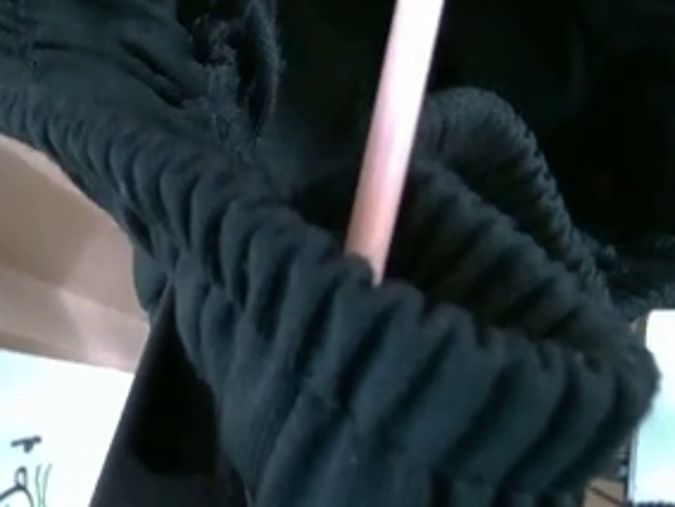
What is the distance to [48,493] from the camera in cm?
63.7

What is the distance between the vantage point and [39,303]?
915 millimetres

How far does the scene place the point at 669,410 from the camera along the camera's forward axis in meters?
0.93

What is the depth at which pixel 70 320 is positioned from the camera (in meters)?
0.98

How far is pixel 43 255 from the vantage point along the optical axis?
90.8 centimetres

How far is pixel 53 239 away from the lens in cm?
89.1

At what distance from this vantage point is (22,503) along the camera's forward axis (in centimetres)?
60.2
